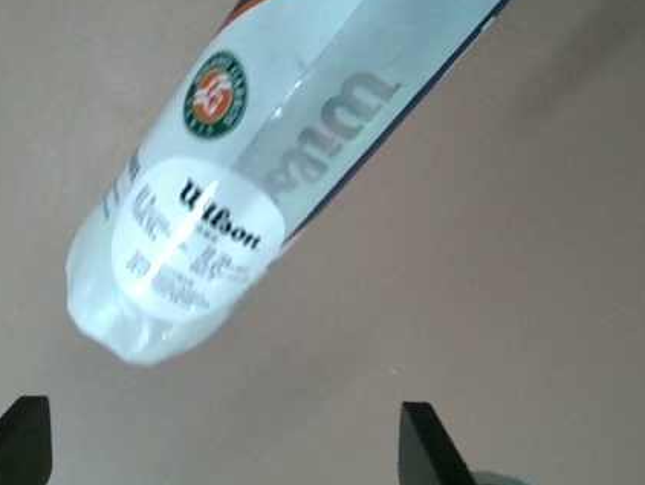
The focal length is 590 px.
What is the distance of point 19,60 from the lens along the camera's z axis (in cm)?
25.2

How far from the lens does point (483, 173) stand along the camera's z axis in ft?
0.904

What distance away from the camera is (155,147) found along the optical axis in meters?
0.209

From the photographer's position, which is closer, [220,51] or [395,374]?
[220,51]

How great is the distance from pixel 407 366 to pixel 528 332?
0.064 m

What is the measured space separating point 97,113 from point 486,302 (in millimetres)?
212

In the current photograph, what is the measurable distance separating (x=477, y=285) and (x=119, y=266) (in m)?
0.175

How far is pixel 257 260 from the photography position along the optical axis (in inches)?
8.77

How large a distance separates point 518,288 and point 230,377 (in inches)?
6.38

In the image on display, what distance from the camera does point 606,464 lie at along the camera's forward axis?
0.359 m

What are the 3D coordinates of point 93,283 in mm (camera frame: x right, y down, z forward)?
(-91, 16, 228)

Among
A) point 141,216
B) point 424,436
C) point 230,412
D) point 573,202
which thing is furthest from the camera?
point 230,412

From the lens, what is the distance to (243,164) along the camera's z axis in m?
0.196

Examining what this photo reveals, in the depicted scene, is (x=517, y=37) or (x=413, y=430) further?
(x=517, y=37)

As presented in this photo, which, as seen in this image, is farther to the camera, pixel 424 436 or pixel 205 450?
pixel 205 450

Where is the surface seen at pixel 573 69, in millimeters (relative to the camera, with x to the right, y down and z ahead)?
(104, -72, 253)

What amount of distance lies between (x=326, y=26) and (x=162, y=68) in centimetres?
10.7

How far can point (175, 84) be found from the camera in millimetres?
257

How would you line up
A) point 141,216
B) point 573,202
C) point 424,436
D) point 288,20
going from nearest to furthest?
point 424,436 < point 288,20 < point 141,216 < point 573,202

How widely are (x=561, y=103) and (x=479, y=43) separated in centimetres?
4.5

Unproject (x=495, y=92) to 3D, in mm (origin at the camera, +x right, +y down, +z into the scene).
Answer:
(73, -64, 258)

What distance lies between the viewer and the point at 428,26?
0.580 feet

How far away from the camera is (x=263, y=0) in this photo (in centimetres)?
18.4
